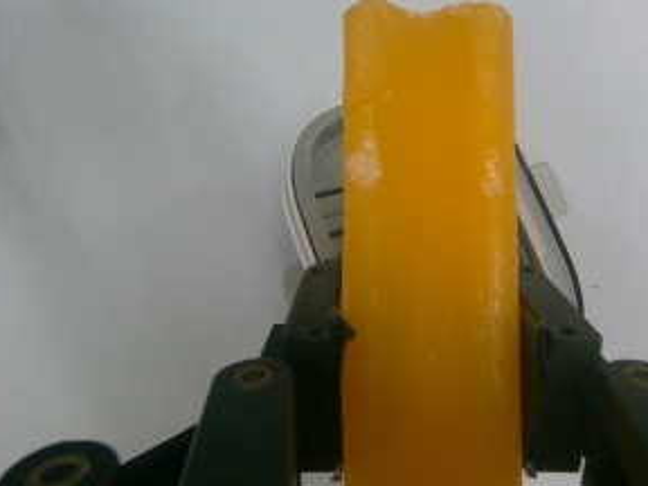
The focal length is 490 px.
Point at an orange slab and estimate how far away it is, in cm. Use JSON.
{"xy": [426, 280], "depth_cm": 8.3}
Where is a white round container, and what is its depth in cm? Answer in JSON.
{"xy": [309, 192], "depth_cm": 17.3}
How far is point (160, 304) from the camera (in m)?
0.216
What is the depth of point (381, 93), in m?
0.085
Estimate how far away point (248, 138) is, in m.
0.233
